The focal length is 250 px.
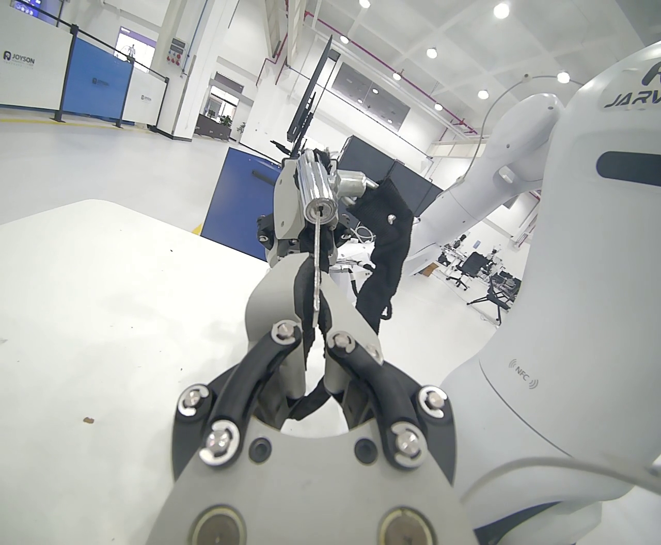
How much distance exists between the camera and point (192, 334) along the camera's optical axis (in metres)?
0.367

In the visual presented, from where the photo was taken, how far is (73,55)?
2570 mm

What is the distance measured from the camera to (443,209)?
0.434 meters

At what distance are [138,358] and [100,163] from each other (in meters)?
3.124

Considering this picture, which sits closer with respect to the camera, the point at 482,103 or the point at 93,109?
the point at 93,109

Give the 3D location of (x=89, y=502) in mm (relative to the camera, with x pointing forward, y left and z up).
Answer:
(167, 175, -175)

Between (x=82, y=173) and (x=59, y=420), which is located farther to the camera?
(x=82, y=173)

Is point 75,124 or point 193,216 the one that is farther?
point 75,124

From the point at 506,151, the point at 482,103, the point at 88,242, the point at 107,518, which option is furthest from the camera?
the point at 482,103

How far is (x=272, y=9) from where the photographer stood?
16.713 feet

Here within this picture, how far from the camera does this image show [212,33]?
13.104 ft

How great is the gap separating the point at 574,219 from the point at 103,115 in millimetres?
5294

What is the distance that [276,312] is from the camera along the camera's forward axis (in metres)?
0.103

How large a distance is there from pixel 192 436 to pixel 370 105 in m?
7.462

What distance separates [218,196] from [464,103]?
6718mm

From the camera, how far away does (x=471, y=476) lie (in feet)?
0.944

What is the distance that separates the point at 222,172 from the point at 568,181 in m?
1.098

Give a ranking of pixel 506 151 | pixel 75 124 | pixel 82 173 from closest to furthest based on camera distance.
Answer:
pixel 506 151 < pixel 82 173 < pixel 75 124

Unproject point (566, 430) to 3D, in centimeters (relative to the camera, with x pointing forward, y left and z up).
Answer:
(22.4, -25.2, -15.4)

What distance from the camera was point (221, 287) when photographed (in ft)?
1.657

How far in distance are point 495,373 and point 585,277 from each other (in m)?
0.148

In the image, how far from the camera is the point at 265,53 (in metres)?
5.672

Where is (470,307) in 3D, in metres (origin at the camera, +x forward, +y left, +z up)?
(4.454, -2.832, -0.563)
